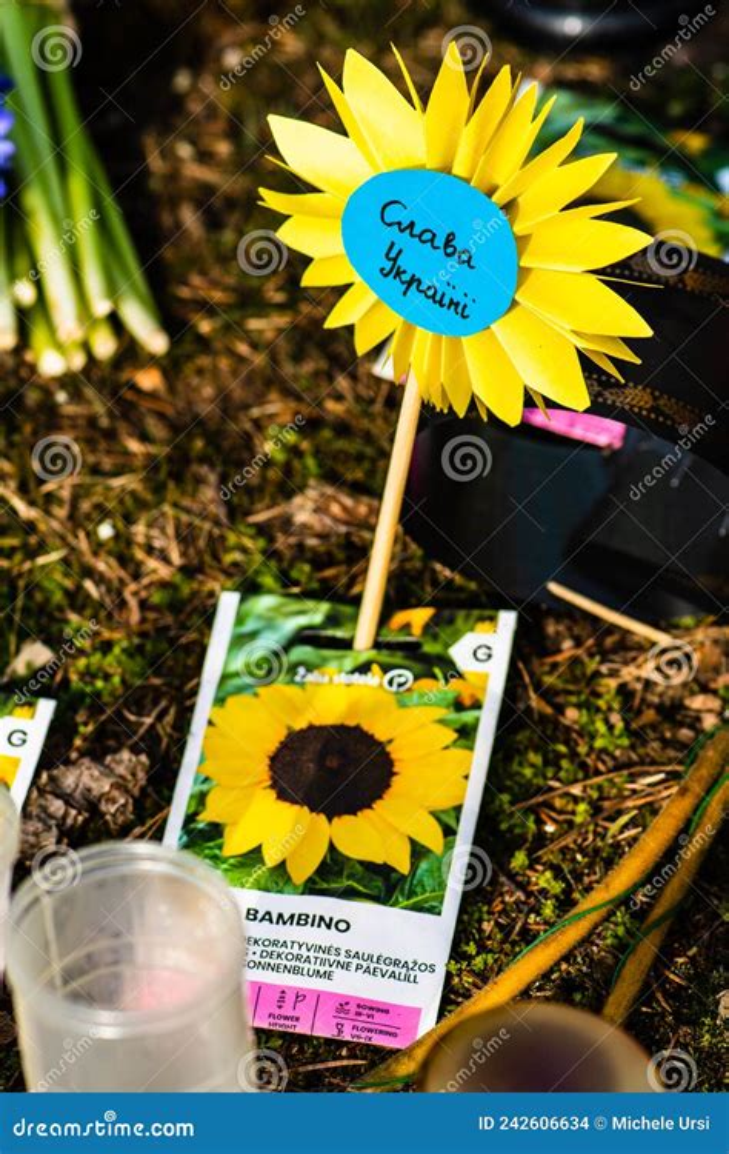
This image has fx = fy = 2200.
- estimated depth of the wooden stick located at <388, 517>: 0.72 m.
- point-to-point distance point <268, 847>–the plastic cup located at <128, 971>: 0.10 m.
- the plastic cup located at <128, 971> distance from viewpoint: 0.62 m.
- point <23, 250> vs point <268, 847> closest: Point <268, 847>.
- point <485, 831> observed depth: 0.72 m.
